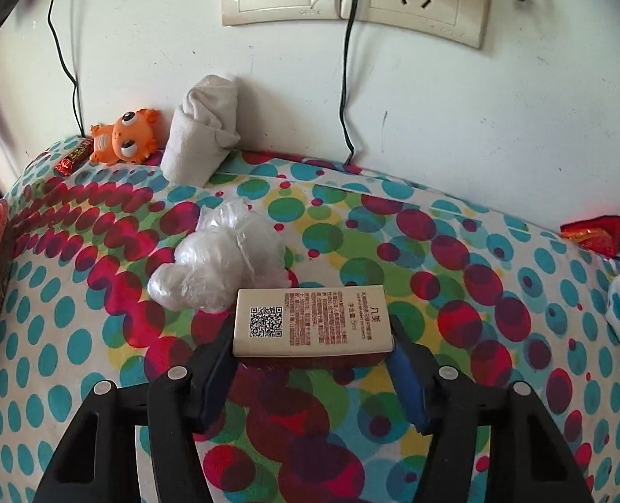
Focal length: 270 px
(1) Tell me how far into the scene pixel (413, 333) sits, measured from the camera. (Unit: millimetres) Format: JSON
Solution: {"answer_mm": 125}
(2) Need to know if pixel (304, 445) is further from the camera than pixel (429, 207). Format: JSON
Solution: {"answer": false}
(3) What is the true 3D distance from pixel (249, 271) to pixel (429, 207) in millimetres? Format: JSON
Solution: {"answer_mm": 136}
